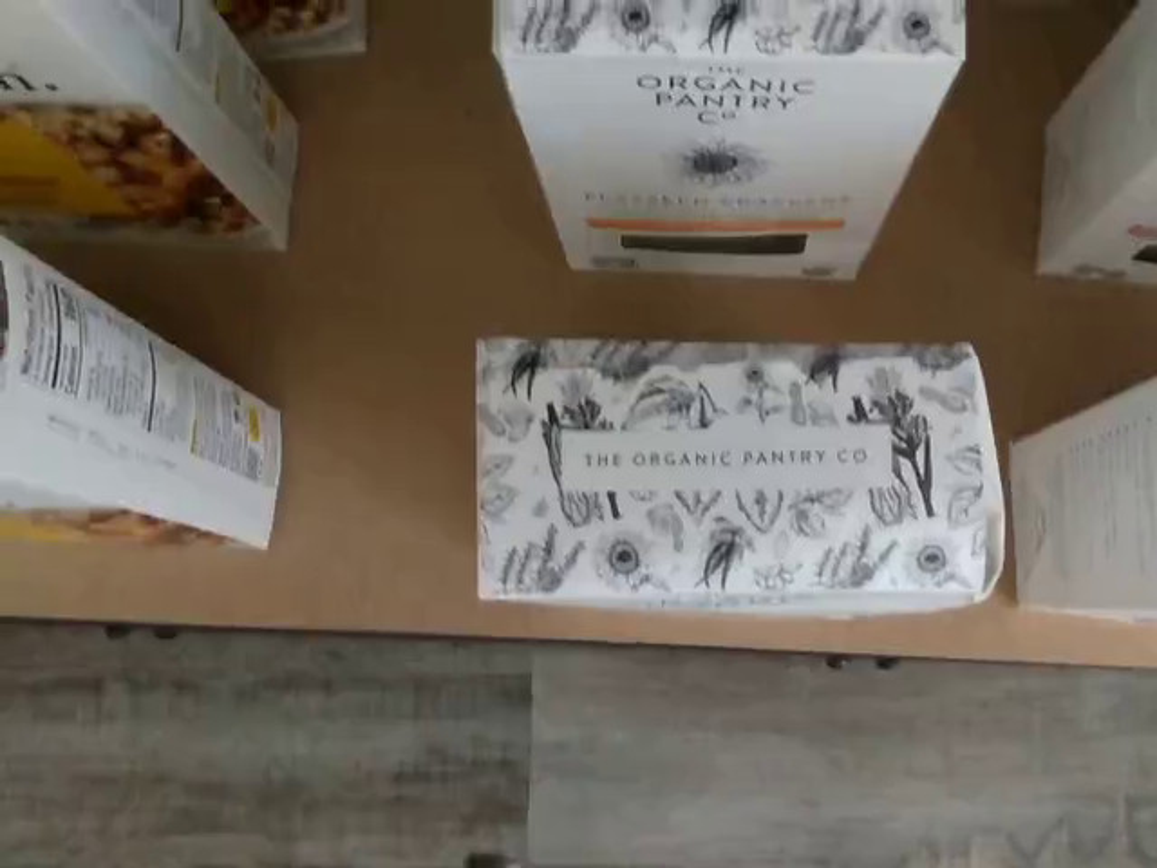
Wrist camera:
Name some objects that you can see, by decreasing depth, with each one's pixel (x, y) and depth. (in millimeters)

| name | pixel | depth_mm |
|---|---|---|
| white carton | [1100, 181] | 383 |
| white carton | [1083, 487] | 357 |
| white carton | [150, 120] | 351 |
| white carton | [760, 138] | 327 |
| white carton | [109, 429] | 311 |
| white patterned box | [828, 481] | 252 |

